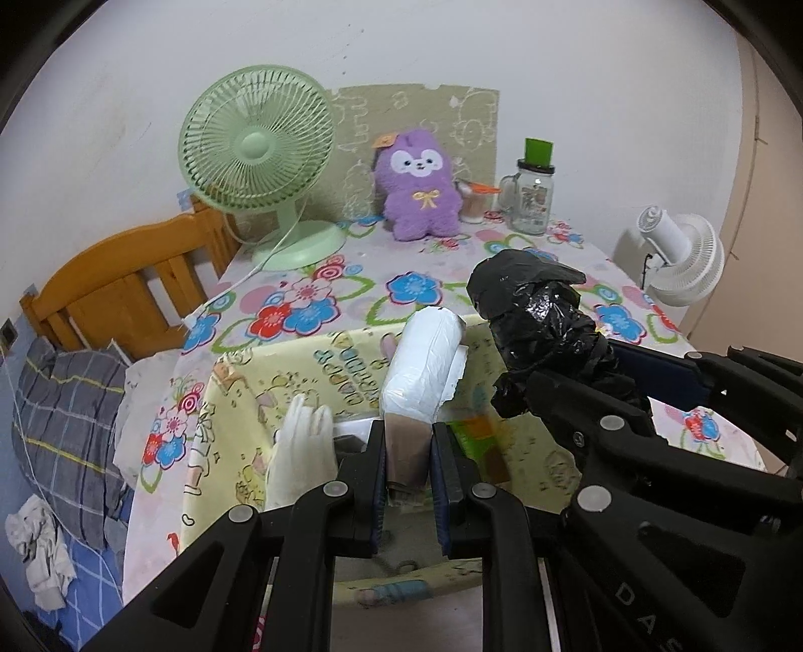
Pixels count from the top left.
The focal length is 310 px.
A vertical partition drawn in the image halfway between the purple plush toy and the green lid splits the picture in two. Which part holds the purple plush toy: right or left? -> left
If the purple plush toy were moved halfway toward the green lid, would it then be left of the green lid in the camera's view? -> yes
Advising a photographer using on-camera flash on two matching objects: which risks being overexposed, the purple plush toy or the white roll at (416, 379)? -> the white roll
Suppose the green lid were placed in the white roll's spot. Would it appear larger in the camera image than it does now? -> yes
